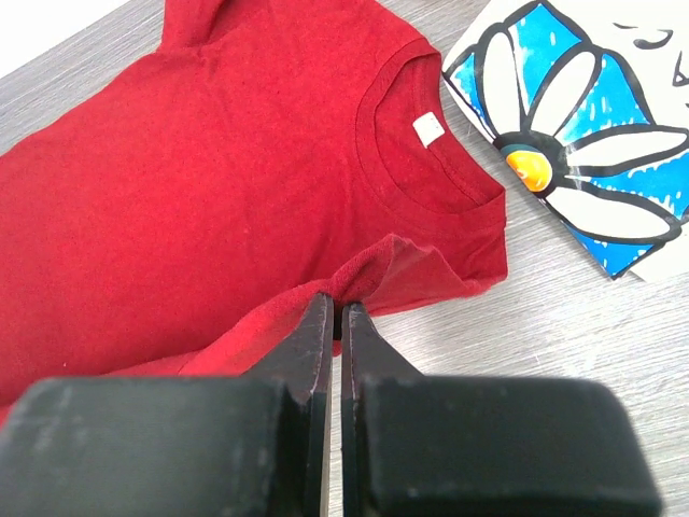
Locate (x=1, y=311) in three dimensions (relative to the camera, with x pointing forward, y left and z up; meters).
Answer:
(0.507, 0.418, -0.066)

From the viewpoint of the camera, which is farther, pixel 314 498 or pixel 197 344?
pixel 197 344

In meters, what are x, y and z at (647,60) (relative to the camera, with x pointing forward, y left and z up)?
(0.293, -0.212, 0.138)

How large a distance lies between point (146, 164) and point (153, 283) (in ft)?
0.441

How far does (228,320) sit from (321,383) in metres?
0.361

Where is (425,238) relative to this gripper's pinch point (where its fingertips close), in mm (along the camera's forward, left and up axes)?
(219, -72, 35)

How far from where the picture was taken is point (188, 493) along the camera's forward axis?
0.029 m

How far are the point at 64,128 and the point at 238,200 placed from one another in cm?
26.9

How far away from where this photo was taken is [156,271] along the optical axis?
0.447 meters

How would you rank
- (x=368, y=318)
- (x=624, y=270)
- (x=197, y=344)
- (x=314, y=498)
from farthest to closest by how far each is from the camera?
(x=197, y=344) > (x=624, y=270) > (x=368, y=318) > (x=314, y=498)

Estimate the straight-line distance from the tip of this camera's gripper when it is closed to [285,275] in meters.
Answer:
0.260

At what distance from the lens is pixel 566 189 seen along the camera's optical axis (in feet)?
1.002

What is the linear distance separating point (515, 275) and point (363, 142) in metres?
0.180

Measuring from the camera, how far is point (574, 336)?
1.087ft

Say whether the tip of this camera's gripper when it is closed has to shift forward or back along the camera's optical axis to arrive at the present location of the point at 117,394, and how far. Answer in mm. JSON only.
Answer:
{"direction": "back", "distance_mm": 116}

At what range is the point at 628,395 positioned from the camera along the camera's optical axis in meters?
0.317

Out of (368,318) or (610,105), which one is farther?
(610,105)

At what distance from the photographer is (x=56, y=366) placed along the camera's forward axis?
47.2 cm

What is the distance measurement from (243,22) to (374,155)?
0.219 meters

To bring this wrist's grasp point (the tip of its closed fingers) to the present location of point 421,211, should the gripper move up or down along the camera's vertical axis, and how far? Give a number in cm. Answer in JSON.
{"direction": "up", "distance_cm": 5.9}

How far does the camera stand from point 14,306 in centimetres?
50.1

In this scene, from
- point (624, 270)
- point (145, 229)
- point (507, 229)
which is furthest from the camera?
point (145, 229)

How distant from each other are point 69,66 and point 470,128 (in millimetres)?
499

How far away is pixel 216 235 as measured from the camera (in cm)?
43.0

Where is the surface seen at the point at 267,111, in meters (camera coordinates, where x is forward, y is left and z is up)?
(0.430, 0.080, 0.150)

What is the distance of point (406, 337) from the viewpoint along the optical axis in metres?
0.368
